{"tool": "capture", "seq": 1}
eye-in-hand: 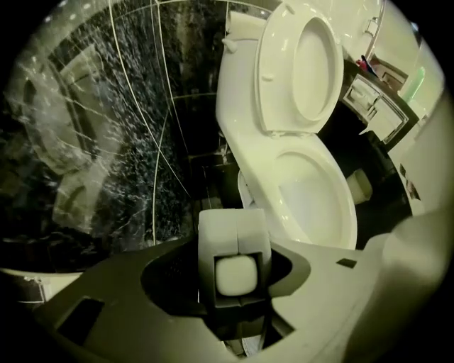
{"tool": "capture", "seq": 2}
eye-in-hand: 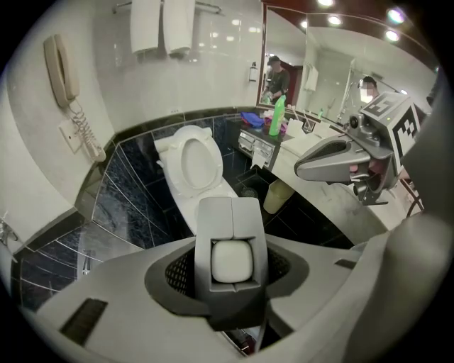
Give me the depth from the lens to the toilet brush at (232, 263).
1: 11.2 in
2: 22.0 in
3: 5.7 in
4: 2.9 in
4
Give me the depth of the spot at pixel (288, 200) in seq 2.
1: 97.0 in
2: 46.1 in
2
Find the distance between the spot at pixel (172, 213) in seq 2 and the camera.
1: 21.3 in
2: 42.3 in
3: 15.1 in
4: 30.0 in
2
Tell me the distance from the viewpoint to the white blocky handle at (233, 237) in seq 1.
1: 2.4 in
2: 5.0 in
1
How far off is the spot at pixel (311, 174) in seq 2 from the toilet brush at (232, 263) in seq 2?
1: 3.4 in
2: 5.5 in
2
